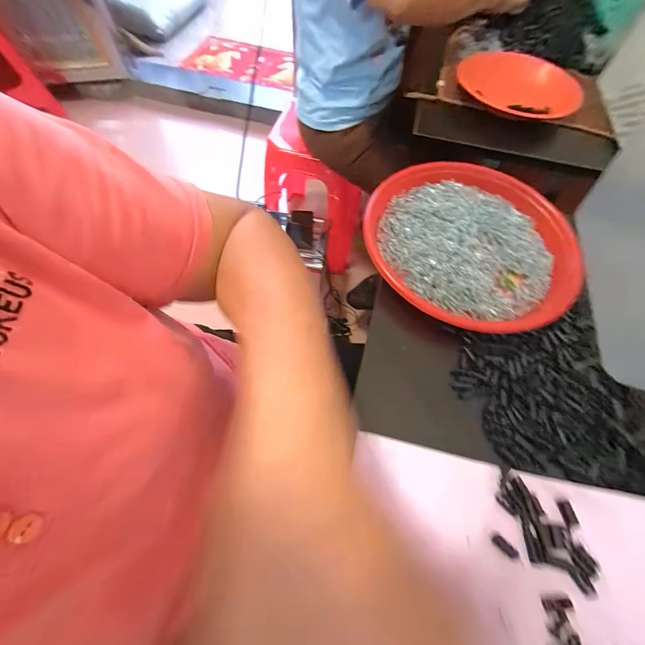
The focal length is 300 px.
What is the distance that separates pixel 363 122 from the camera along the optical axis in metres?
0.747

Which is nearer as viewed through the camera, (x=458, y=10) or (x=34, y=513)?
(x=34, y=513)

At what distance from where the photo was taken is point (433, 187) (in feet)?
1.278

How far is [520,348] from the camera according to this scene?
11.64 inches

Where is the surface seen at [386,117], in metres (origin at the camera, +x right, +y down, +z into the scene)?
(0.165, -0.525, 0.759)

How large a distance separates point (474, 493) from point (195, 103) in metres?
2.184

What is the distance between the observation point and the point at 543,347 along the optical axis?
0.295m

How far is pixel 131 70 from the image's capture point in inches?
67.41

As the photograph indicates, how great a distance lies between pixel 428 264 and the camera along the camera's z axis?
0.330 m

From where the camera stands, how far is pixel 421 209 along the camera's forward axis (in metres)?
0.364

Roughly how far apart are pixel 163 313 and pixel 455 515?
0.279m

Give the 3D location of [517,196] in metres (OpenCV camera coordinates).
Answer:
(0.252, -0.162, 0.383)

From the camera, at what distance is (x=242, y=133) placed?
1.750m

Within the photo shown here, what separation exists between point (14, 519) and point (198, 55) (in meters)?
2.877

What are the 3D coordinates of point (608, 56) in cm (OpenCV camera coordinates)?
(51.4, -47.9, 53.2)

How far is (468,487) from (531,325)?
165mm

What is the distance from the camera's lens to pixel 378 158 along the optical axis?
2.472 ft

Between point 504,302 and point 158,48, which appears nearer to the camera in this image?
point 504,302

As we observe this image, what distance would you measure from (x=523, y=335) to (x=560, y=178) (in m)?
0.335

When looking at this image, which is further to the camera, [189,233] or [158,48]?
[158,48]

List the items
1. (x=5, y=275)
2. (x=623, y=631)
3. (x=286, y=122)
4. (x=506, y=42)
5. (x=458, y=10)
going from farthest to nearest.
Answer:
1. (x=286, y=122)
2. (x=506, y=42)
3. (x=458, y=10)
4. (x=623, y=631)
5. (x=5, y=275)

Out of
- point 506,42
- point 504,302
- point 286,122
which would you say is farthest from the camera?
point 286,122

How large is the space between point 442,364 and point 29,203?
1.062ft
